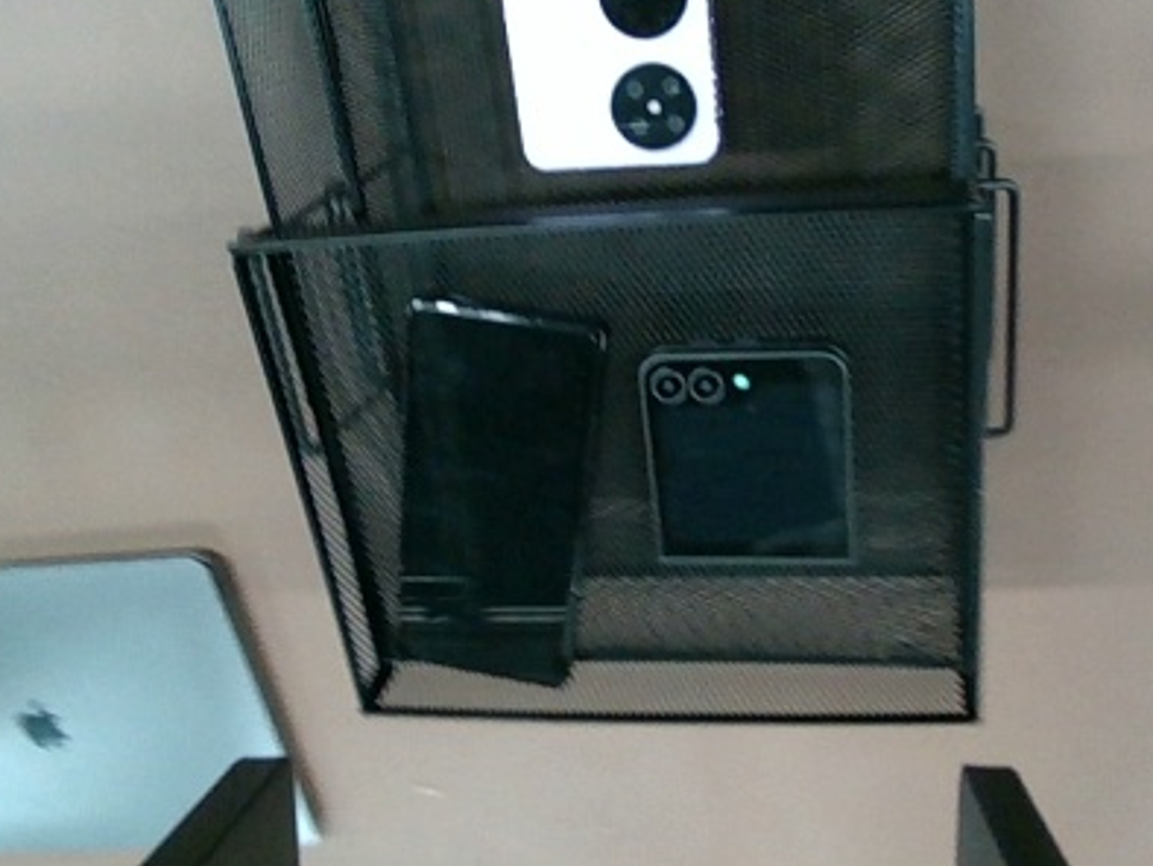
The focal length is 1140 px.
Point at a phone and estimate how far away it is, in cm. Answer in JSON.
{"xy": [501, 384], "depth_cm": 41.1}
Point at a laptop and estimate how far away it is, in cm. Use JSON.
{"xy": [19, 706], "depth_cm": 68.5}
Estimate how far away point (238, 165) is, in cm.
53.0
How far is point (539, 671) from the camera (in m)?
0.453
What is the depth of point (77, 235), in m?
0.555
